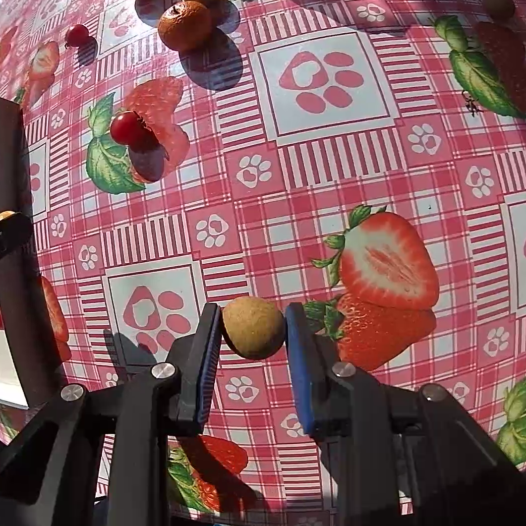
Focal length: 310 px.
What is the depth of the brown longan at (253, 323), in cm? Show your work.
Actual size ≈ 2.4 cm
Opposite edges: (253, 296), (253, 360)
Size in pixels = 360 - 296 = 64 px
Depth = focal length * actual size / size in pixels = 310 * 2.4 / 64 = 11.6 cm
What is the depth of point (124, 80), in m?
0.191
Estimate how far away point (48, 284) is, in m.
0.205
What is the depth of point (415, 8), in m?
0.141
